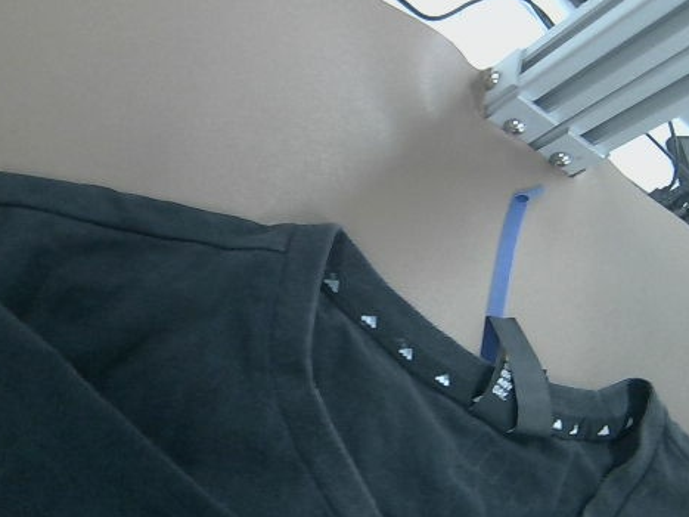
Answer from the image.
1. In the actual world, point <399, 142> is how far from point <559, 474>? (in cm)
I get 16.1 cm.
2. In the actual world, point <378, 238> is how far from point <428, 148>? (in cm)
I get 5.9 cm.
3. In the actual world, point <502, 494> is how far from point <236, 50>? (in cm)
I get 20.9 cm.
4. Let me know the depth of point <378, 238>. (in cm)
Roughly 29.0 cm.
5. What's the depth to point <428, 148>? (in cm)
Close to 32.2 cm.
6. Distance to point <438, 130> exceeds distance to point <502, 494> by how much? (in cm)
Close to 5.2 cm.
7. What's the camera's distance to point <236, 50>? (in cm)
About 28.2 cm from the camera.
